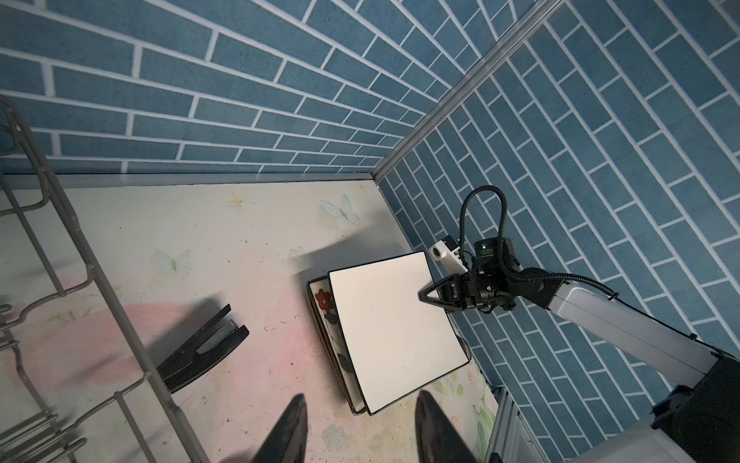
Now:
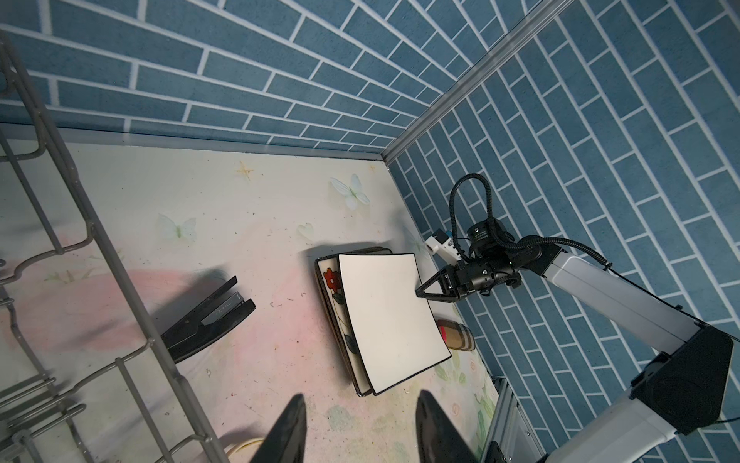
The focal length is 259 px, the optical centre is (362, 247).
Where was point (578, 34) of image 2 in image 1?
[547, 56]
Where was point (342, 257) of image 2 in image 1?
[334, 274]
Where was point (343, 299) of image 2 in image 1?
[336, 318]
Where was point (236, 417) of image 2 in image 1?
[232, 443]
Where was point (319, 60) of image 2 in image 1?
[303, 96]
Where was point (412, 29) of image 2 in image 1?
[389, 62]
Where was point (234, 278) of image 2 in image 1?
[227, 306]
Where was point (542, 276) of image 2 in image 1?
moved
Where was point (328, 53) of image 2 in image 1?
[311, 89]
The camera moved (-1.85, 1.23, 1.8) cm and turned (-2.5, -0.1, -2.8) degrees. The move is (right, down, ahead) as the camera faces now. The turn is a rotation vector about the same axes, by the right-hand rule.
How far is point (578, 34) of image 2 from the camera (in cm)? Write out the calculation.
In image 1: (547, 56)
Lens distortion: small, but non-square pixels can throw off triangulation
Estimated depth ≈ 53.4 cm
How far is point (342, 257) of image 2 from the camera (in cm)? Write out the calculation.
In image 1: (334, 274)
Lens distortion: small
Corrected for the turn = (334, 274) rotated by (2.5, 0.1, 2.8) degrees = (334, 261)
Shift in x = 334 − 342 = -8 px, too small to triangulate
Estimated depth ≈ 44.0 cm
